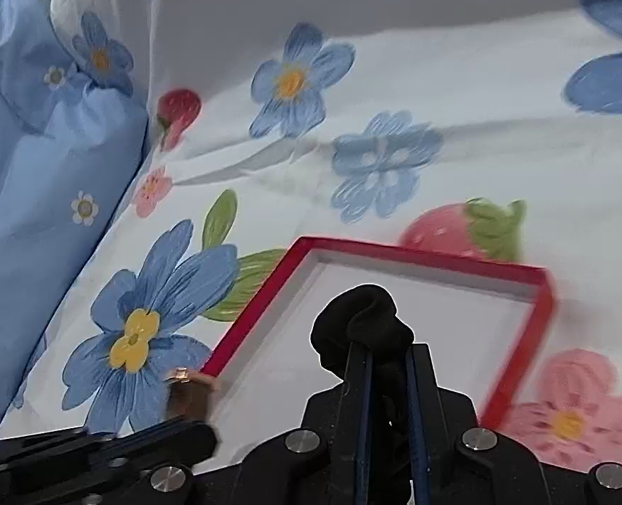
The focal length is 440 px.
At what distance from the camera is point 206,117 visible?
0.565 m

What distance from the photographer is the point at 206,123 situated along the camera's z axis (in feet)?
1.833

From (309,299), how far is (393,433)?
0.223 meters

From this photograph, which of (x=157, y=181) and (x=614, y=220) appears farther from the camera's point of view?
(x=157, y=181)

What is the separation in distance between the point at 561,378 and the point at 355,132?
28.1 centimetres

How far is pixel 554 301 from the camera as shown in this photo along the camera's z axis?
0.657ft

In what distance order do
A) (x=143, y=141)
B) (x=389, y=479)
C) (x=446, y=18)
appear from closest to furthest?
1. (x=389, y=479)
2. (x=446, y=18)
3. (x=143, y=141)

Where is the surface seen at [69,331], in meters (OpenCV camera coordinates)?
(-0.333, 0.107, 0.526)

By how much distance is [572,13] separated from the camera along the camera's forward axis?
0.274 meters

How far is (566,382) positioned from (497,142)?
0.179 m

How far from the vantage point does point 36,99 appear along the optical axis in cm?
67.7

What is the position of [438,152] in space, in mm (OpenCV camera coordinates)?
(97, -77, 319)

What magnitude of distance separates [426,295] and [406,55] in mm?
234

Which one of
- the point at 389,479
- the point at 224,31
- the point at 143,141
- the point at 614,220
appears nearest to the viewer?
the point at 389,479

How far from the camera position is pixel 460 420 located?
8.2 cm

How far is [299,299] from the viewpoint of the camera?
0.337 m

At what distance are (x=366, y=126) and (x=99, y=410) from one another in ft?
1.263

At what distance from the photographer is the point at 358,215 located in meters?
0.357

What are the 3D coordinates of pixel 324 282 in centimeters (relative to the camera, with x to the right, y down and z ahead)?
(1.0, 2.3, 33.1)

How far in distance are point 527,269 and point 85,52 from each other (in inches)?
30.13

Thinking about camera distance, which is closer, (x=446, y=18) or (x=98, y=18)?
(x=446, y=18)

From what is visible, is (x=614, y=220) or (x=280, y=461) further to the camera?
(x=614, y=220)

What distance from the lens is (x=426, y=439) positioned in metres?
0.075
